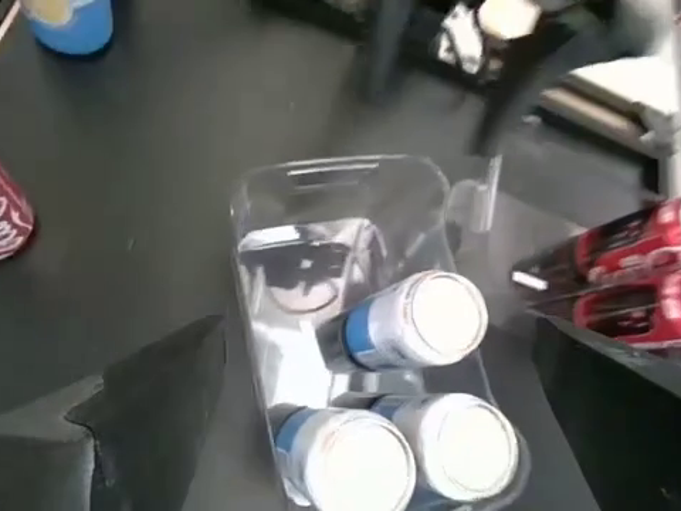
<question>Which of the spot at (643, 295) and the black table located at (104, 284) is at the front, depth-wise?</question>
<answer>black table located at (104, 284)</answer>
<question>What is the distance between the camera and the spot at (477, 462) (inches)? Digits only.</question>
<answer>11.5</answer>
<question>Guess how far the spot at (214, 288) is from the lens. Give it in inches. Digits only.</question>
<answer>15.4</answer>
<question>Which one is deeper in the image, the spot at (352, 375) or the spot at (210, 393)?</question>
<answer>spot at (352, 375)</answer>
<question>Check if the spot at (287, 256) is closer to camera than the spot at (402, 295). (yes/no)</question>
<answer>no</answer>
